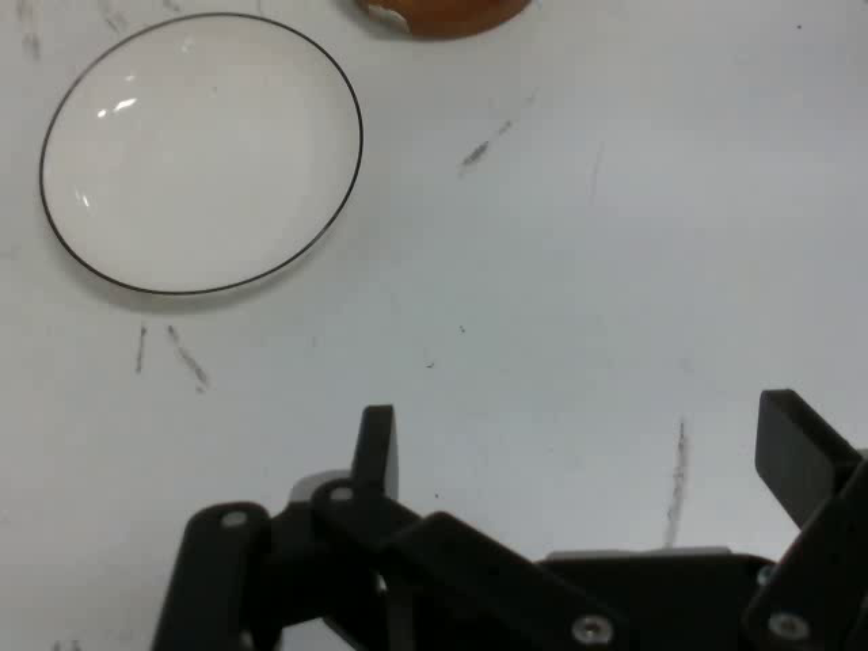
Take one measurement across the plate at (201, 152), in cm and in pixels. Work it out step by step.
True span ~ 18.1 cm
Edges: (41, 186), (360, 122)
Apparent span = sqrt((360 - 41)**2 + (186 - 122)**2) = 325 px
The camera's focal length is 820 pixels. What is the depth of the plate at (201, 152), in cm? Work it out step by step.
Depth = focal length * true span / apparent span = 820 * 18.1 / 325 = 45.7 cm
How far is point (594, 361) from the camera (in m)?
0.429
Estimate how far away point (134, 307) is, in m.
0.449
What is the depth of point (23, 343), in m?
0.443
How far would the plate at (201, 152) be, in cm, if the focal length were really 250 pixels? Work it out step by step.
Depth = focal length * true span / apparent span = 250 * 18.1 / 325 = 13.9 cm
